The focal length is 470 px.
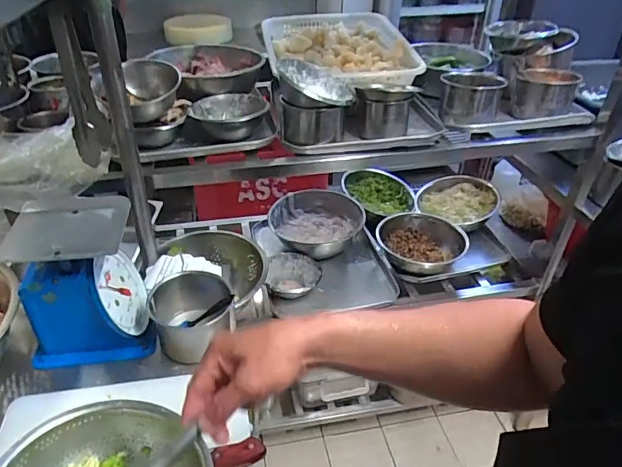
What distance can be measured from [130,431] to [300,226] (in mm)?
910

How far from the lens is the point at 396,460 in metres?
1.493

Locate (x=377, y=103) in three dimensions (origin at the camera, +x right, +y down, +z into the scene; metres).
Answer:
(0.132, -0.260, 0.950)

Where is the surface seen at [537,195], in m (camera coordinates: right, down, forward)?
(0.794, -0.134, 1.687)

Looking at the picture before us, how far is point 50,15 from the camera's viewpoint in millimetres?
646

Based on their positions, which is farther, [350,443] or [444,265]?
[350,443]

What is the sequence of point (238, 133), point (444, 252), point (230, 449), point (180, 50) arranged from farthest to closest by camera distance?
1. point (444, 252)
2. point (180, 50)
3. point (238, 133)
4. point (230, 449)

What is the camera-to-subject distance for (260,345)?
43.9 cm

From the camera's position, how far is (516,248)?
5.035ft

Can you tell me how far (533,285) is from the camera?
4.281 ft

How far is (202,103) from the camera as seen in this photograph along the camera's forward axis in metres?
1.056

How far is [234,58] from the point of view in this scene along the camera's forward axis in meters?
1.213

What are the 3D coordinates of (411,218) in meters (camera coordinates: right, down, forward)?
(0.302, -0.046, 1.439)

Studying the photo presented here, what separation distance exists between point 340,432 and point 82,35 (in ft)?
4.430

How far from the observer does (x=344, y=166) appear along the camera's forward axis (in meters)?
0.984

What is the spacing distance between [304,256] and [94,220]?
0.662 metres

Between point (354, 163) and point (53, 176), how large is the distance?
0.575m

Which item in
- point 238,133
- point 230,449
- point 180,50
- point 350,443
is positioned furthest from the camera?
point 350,443

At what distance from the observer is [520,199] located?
171.5 centimetres

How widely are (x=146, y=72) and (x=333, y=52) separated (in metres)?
0.473

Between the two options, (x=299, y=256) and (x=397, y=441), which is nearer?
(x=299, y=256)

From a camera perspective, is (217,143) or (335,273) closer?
(217,143)

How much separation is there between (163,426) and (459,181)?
4.162ft
